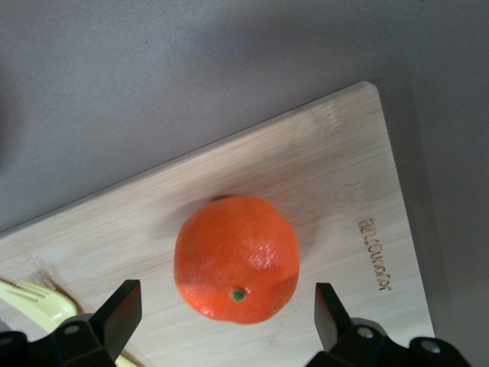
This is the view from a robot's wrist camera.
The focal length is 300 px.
Prompt: sideways + vertical offset from gripper axis to the yellow fork seen at (x=30, y=300)
In centimeters, please. No need to be exact. Reply in plain English.
Response: To line the gripper up with the yellow fork seen at (x=30, y=300), it should move 16 cm to the left and 3 cm down.

Prompt: To aim at the orange seen at (x=238, y=257), where should the TCP go, across and up or down (centimeters)? No need to be exact. Reply in plain English.
Response: The lateral and vertical move bringing the gripper in line with the orange seen at (x=238, y=257) is 1 cm to the right and 3 cm up.

Prompt: By how much should the gripper move forward to bring its tips level with the yellow fork seen at (x=30, y=300) (centimeters)? No need to be exact. Reply in plain English.
Response: In the gripper's forward direction, the gap from the tips to the yellow fork seen at (x=30, y=300) measures 6 cm.

Prompt: Work out how far the orange seen at (x=238, y=257) is from the camera's viewpoint. In centimeters, please. No need to be exact. Reply in plain English.
Response: The distance between the lens and the orange seen at (x=238, y=257) is 15 cm.

